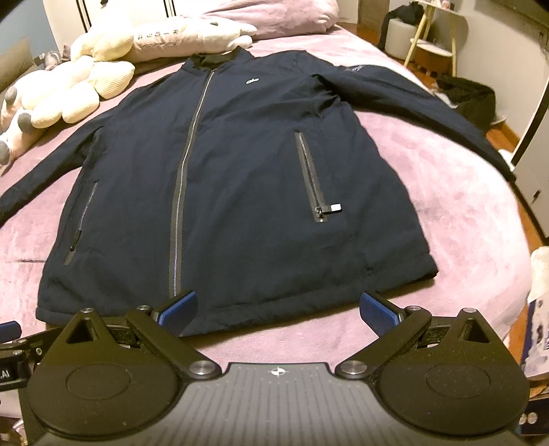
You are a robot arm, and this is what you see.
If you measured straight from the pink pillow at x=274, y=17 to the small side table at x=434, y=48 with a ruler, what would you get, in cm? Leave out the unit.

162.8

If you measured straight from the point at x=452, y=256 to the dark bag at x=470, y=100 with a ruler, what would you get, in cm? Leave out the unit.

173.1

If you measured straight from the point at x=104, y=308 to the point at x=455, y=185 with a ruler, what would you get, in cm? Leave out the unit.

54.0

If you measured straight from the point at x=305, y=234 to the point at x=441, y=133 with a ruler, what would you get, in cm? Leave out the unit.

37.8

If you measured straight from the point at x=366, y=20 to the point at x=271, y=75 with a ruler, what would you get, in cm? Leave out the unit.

338.6

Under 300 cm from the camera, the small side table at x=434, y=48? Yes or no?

yes

